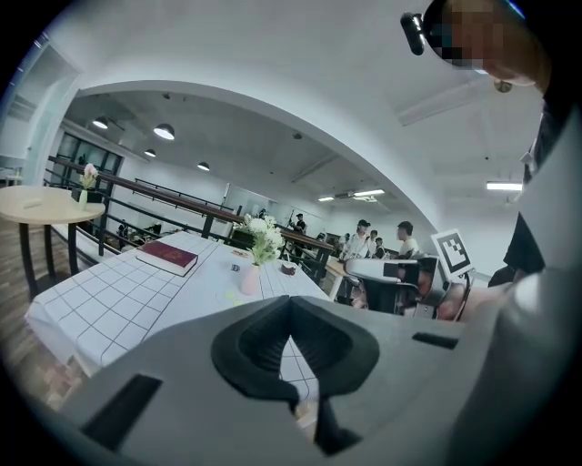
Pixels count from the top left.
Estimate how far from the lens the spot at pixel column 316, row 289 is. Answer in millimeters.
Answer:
786 mm
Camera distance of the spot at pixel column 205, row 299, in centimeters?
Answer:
37.5 cm
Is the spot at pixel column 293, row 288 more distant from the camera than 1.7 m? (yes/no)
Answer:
No
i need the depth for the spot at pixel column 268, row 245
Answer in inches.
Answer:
21.1 in
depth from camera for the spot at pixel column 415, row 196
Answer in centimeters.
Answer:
196.6 cm
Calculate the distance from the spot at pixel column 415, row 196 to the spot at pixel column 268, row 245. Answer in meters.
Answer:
2.848 m
